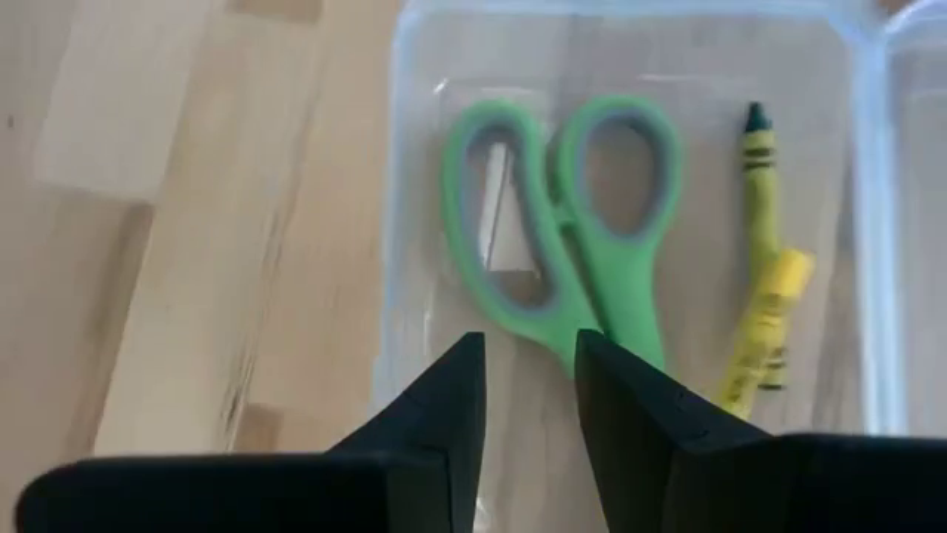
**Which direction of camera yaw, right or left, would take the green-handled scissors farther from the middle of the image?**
Left.

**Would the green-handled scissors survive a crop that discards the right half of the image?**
No.

